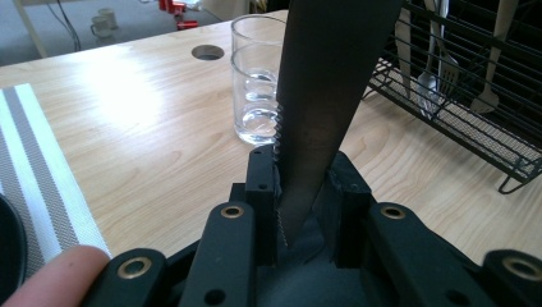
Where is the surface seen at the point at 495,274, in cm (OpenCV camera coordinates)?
(4.3, 2.3, 5.3)

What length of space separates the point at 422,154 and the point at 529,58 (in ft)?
0.422

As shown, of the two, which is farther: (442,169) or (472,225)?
(442,169)

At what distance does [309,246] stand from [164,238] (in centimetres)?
11.4

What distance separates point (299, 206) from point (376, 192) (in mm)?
194

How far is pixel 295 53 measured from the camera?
0.214 ft

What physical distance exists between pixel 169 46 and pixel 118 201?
0.916 ft

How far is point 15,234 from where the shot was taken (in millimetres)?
181

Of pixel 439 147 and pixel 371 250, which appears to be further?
pixel 439 147

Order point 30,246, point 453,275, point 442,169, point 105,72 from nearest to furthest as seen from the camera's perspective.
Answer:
point 453,275 < point 30,246 < point 442,169 < point 105,72

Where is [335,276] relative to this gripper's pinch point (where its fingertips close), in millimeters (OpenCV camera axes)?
(37, 81, 85)

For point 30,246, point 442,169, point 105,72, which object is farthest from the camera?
point 105,72

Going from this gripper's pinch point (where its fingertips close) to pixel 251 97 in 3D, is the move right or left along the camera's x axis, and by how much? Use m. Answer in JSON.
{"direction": "left", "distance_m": 0.027}

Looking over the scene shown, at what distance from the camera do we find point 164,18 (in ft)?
6.574

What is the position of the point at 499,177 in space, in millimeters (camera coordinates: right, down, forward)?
(258, 27, 310)

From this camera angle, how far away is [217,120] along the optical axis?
320mm

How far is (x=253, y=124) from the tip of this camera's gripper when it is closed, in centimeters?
16.9

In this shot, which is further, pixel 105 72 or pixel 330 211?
pixel 105 72

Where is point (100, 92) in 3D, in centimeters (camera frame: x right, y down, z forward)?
(-20.4, -7.3, 33.0)

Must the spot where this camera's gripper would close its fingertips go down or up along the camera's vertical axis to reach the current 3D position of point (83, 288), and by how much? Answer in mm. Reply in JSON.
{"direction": "down", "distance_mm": 18}

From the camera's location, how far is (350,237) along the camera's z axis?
80 millimetres

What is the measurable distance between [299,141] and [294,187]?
0.020m

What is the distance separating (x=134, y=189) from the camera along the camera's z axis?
245mm

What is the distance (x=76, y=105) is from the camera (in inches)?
12.23

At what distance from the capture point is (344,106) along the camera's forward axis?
7.2cm

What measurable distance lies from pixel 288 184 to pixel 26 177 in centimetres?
26.4

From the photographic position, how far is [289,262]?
0.654 ft
